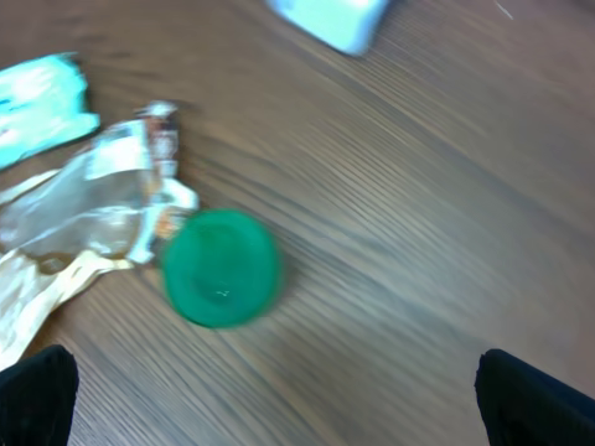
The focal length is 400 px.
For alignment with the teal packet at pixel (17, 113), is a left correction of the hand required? yes
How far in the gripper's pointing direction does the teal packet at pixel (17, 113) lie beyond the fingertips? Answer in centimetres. Approx. 24.3 centimetres.
